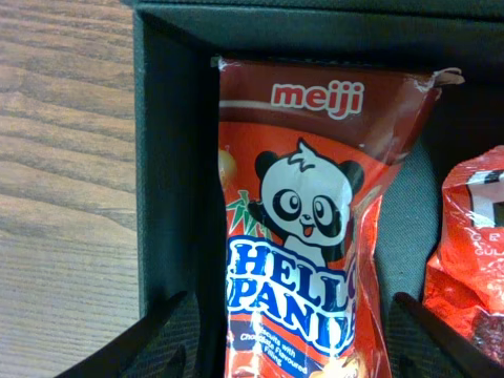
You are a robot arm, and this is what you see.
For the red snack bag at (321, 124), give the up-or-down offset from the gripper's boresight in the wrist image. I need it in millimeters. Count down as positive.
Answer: -47
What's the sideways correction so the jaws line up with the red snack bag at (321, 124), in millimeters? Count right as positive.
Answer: 9
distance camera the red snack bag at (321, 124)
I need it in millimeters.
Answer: 93
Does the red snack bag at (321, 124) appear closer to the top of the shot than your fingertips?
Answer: yes
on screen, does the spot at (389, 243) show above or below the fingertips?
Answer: above
